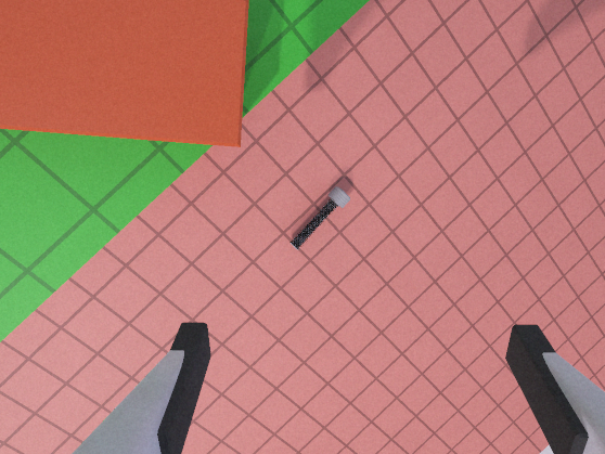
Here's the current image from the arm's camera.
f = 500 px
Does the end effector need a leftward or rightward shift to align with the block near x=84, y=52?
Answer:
Left
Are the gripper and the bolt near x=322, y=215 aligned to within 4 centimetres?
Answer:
Yes
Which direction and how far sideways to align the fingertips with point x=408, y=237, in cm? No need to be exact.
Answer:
3 centimetres right
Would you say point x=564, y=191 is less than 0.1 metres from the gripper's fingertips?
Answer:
No
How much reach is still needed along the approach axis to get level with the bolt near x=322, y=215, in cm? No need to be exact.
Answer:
Approx. 11 centimetres
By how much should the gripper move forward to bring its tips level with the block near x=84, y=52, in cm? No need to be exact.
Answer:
Approx. 6 centimetres
